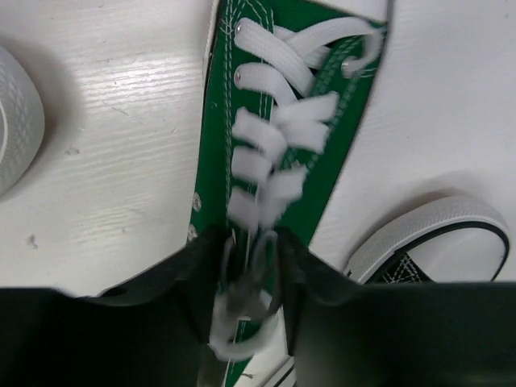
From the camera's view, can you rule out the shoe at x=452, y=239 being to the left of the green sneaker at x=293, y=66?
yes
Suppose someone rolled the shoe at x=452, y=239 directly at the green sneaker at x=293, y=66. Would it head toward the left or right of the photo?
left
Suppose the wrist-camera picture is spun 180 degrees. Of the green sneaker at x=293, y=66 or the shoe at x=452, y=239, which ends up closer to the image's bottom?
the green sneaker
